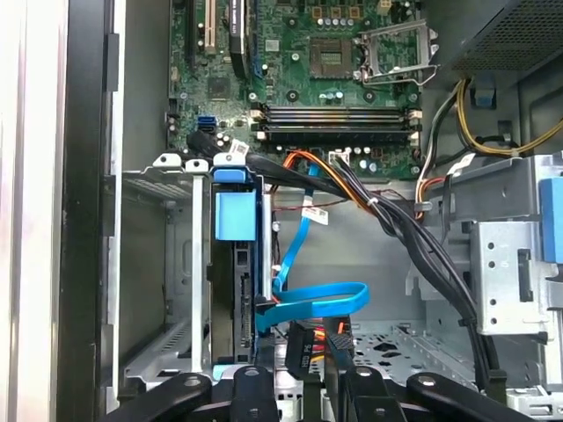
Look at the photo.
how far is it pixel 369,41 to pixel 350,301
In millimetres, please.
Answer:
Approx. 273 mm
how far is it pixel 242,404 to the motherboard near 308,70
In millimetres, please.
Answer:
Approx. 315 mm
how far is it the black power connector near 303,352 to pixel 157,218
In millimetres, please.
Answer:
Approx. 207 mm
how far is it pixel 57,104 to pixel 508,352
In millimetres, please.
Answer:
Approx. 439 mm
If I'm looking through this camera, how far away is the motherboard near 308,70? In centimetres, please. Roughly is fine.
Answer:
Approx. 34 cm
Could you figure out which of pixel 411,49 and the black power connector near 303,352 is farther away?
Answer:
Pixel 411,49
